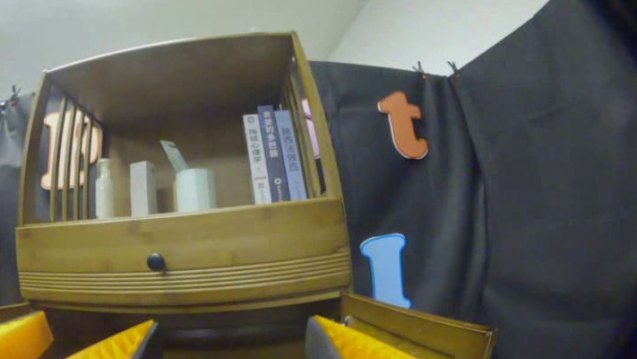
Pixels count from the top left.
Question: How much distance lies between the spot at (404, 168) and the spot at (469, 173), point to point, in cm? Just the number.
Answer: 26.5

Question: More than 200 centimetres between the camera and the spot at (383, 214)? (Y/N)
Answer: N

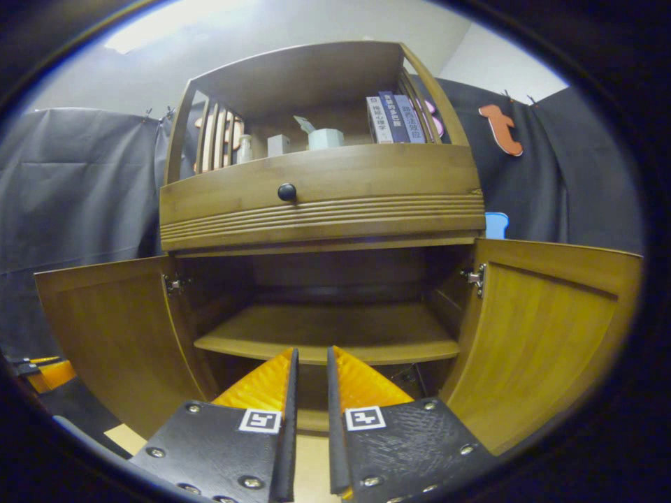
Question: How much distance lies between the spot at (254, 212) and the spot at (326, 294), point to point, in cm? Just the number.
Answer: 44.5

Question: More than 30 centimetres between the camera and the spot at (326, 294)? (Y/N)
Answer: Y

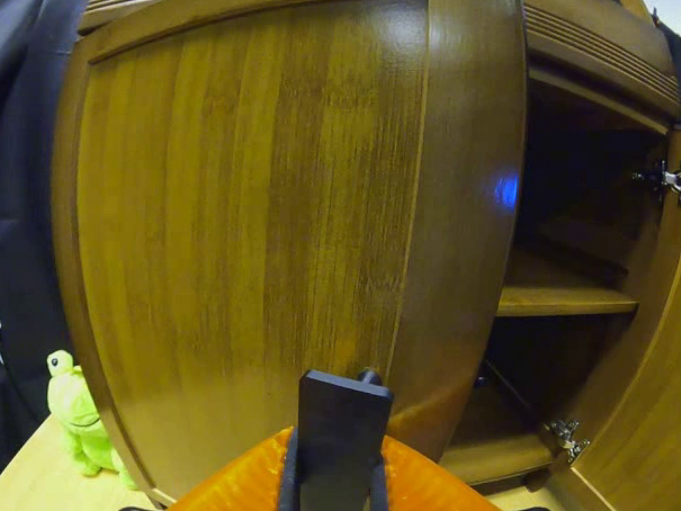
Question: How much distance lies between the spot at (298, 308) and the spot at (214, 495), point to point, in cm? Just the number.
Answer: 7.8

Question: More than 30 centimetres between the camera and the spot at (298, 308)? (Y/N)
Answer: N

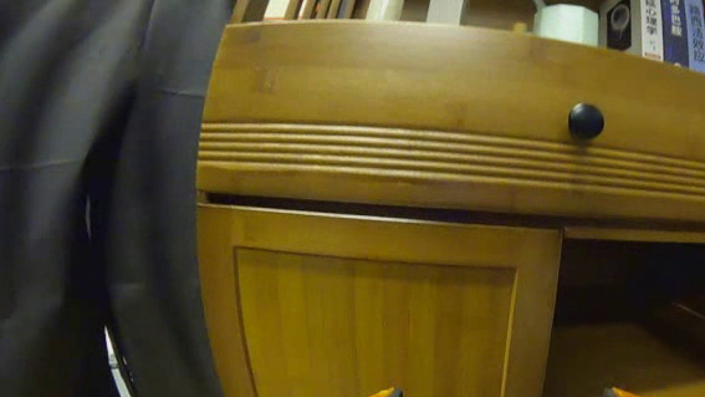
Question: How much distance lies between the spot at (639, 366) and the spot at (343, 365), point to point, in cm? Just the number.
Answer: 37.5

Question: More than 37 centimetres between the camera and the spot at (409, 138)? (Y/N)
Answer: N

